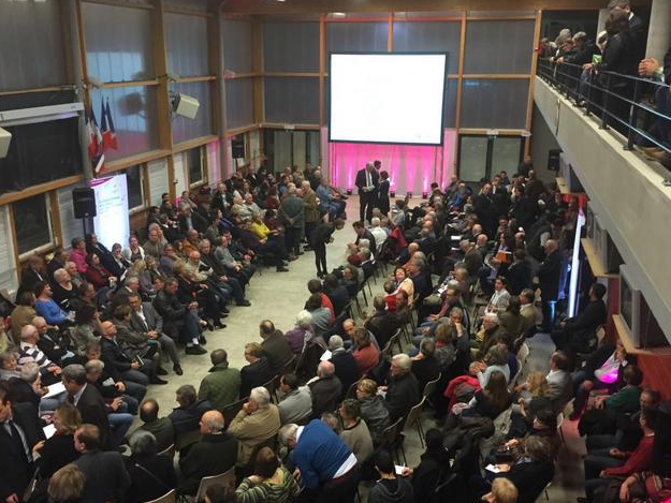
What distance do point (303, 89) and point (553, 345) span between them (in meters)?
11.9

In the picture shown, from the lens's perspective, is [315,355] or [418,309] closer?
[315,355]

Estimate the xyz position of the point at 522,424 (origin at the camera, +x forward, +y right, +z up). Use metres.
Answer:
(5.38, 1.58, -1.47)

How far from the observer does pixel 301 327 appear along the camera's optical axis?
7216 mm

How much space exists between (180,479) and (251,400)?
89cm

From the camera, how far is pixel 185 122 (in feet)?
46.8

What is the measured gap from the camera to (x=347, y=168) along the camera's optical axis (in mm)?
18774

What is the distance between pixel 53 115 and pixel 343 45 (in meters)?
10.0

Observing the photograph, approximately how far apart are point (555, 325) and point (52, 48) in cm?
834

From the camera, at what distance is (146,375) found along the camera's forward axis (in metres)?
7.29

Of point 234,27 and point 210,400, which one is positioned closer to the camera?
point 210,400

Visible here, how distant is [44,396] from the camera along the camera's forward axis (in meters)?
5.85

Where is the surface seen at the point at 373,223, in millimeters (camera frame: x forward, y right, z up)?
(11822, 700, 520)

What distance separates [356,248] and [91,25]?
19.2ft

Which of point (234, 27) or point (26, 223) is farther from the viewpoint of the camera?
point (234, 27)

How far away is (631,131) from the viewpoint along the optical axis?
4412mm

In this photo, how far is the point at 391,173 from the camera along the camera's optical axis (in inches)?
727

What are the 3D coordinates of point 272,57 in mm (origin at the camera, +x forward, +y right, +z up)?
(18287, -1833, 5616)

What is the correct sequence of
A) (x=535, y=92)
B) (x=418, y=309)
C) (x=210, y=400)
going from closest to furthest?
(x=210, y=400) → (x=418, y=309) → (x=535, y=92)

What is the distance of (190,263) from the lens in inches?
381

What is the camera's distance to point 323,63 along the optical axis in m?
17.8

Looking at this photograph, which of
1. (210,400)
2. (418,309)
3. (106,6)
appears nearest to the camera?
(210,400)

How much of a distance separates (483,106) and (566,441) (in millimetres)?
12351
